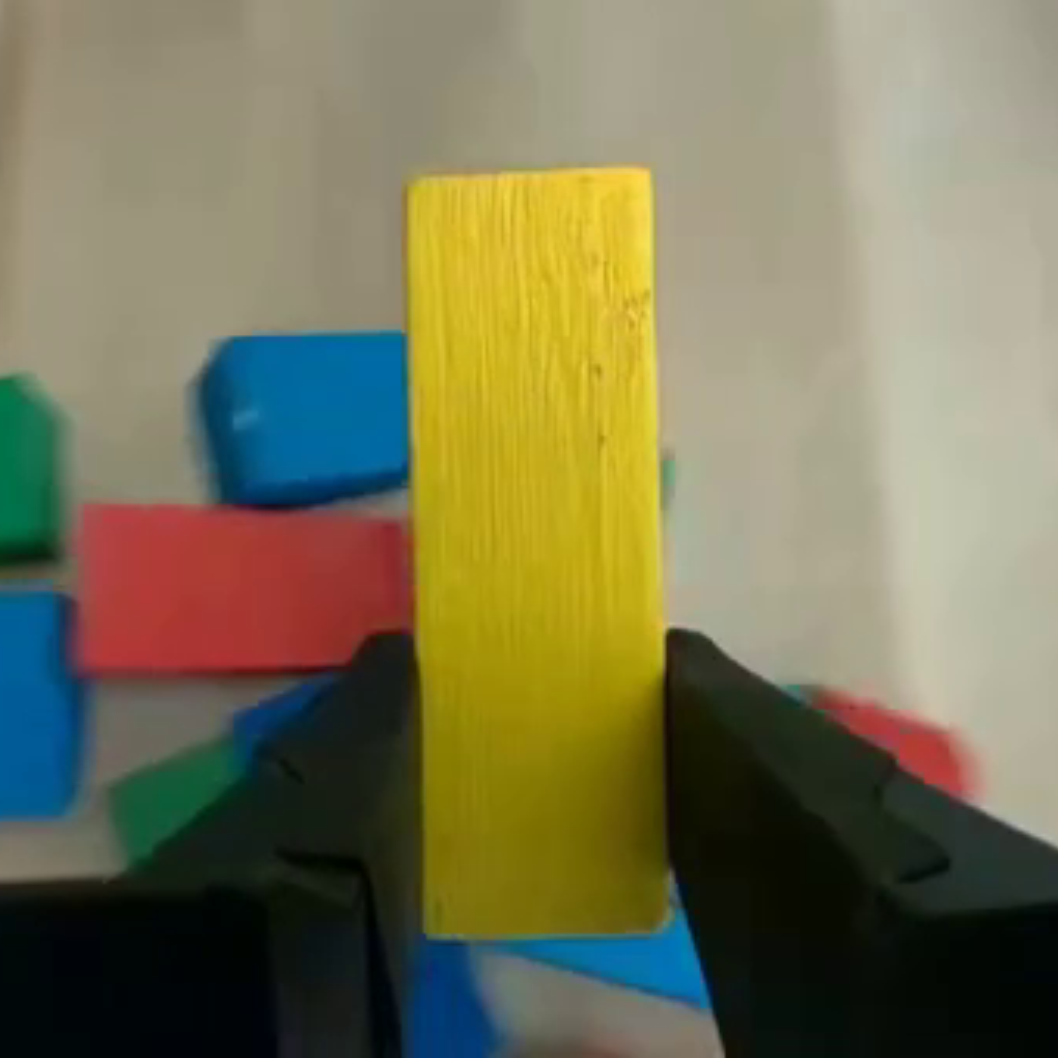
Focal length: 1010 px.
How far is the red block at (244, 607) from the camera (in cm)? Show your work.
Real size ≈ 2.9 cm
Edge pixels: (244, 511), (244, 670)
Apparent size = 670 − 511 = 159 px
Depth = focal length × real size ÷ apparent size = 1010 × 2.9 ÷ 159 = 18.4 cm
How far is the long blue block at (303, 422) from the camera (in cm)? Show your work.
Real size ≈ 3.2 cm
Edge pixels: (303, 337), (303, 505)
Apparent size = 505 − 337 = 168 px
Depth = focal length × real size ÷ apparent size = 1010 × 3.2 ÷ 168 = 19.2 cm
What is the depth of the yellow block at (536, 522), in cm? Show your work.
Real size ≈ 7.7 cm
Edge pixels: (526, 175), (548, 934)
Apparent size = √((548 − 526)² + (934 − 175)²) = 759 px
Depth = focal length × real size ÷ apparent size = 1010 × 7.7 ÷ 759 = 10.2 cm
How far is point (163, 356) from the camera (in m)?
0.210
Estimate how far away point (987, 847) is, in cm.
6.3
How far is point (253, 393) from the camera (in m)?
0.187
